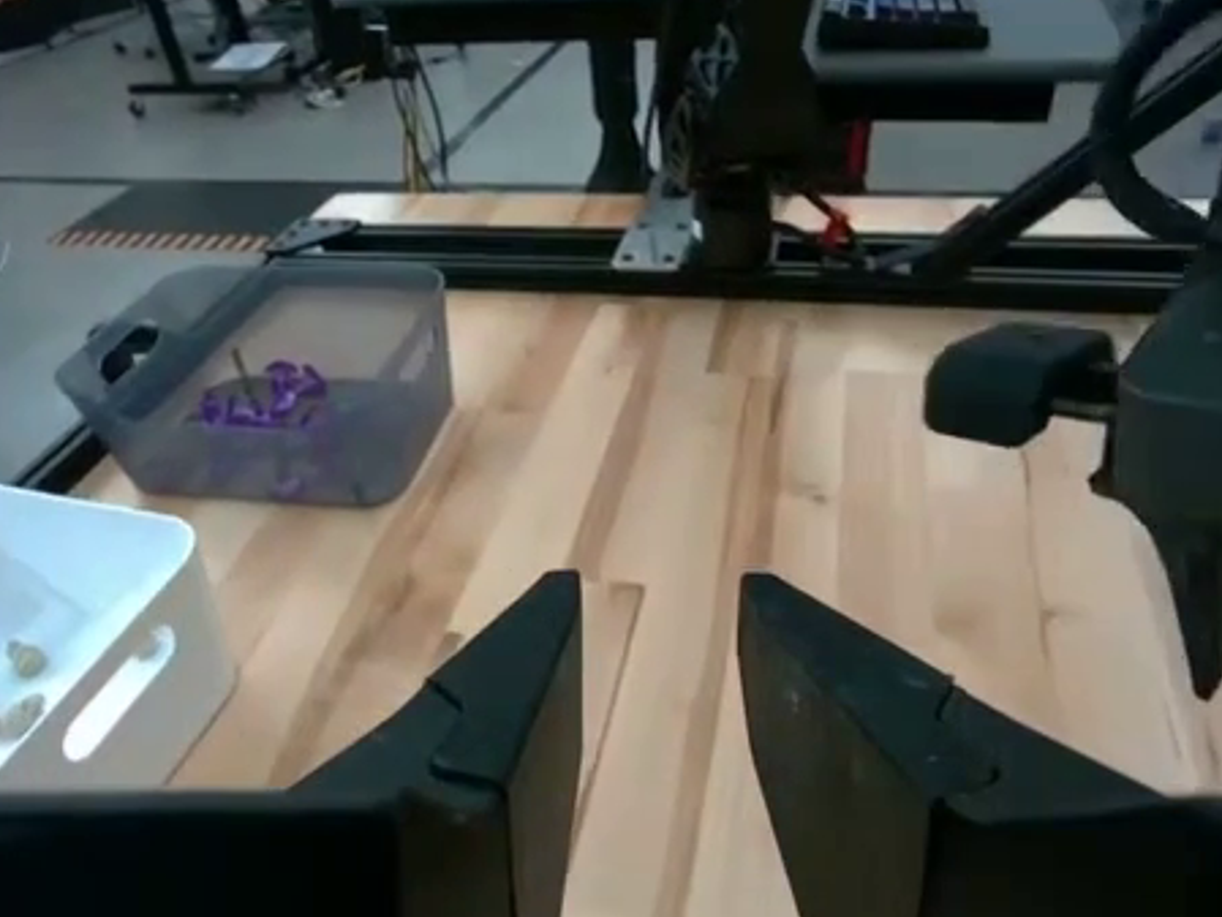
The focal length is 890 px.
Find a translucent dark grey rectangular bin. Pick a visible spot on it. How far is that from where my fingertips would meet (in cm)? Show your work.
Where the fingertips would meet: pixel (664, 611), depth: about 11.0 cm
Translucent dark grey rectangular bin: pixel (257, 390), depth: about 58.4 cm
Forward = object depth - fingertip depth = 58.4 - 11.0 = 47.4 cm
Right of the fingertips: about -22.6 cm
Down from the fingertips: about -6.3 cm
Distance = sqrt(forward^2 + right^2 + down^2) = sqrt(47.4^2 + (-22.6)^2 + (-6.3)^2) = 52.9 cm
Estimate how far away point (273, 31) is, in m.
4.409
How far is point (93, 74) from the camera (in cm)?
480.8
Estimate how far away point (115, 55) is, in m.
4.992
